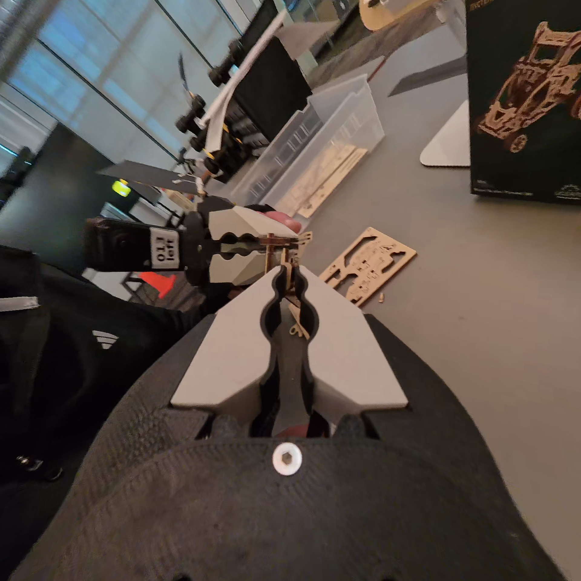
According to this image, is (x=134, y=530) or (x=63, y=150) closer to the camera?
(x=134, y=530)

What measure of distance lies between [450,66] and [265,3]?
1226 millimetres

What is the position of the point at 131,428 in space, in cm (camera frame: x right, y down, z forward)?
(-3.8, 3.3, 5.8)

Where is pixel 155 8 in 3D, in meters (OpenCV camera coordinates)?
(-1.938, -4.058, 3.513)

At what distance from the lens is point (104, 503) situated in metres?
0.043

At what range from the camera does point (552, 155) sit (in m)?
0.184

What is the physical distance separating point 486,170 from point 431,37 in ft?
1.714

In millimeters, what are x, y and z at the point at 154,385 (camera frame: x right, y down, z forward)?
(-38, 26, 68)

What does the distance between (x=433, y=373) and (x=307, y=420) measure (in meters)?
0.225

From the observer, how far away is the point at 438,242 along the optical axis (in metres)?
0.265

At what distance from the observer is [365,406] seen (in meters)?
0.063

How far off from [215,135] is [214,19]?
5078mm

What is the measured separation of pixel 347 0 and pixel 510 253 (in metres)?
5.770

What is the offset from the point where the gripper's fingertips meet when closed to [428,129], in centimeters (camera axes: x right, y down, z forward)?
(21.1, -23.3, 22.2)

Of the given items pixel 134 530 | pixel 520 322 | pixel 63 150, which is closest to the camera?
pixel 134 530

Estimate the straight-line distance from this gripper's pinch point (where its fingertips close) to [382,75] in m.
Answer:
0.698

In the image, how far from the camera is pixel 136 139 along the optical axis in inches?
156.59

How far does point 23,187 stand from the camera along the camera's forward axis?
269.0 cm

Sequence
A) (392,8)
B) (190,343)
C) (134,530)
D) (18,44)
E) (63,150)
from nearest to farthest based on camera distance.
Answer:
1. (134,530)
2. (190,343)
3. (392,8)
4. (63,150)
5. (18,44)

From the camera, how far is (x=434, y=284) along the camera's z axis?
0.245 metres

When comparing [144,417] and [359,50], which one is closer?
[144,417]

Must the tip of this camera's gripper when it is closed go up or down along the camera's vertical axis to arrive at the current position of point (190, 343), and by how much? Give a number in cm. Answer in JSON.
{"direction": "down", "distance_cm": 3.3}

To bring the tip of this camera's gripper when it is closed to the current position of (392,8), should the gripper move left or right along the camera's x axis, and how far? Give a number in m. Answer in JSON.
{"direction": "right", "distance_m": 0.101}

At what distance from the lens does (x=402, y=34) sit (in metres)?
2.355

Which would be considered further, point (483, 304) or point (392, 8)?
point (392, 8)

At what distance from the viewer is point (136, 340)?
30.9 cm

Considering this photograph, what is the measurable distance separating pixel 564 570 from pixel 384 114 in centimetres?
61.7
